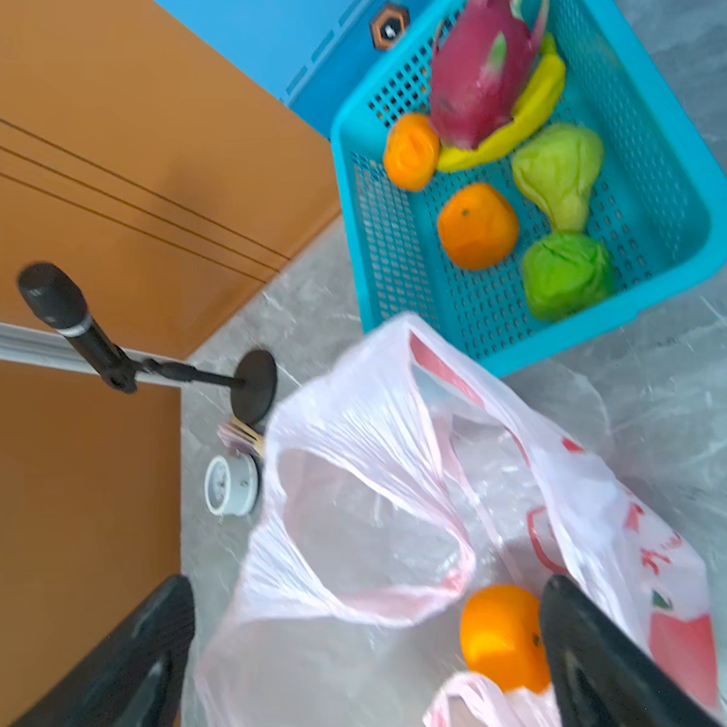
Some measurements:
**Question:** If the teal basket @ 664,207 gets towed away from the middle of the image, which side goes first, right or left?
**Answer:** Right.

**Question:** If this photo were rotated 90 degrees clockwise, would the teal basket @ 664,207 end up nearer the top or bottom?
**Answer:** Bottom.

**Question:** If you stood in front of the camera looking at it, would the magenta dragon fruit @ 484,63 be on your right?
**Answer:** No.

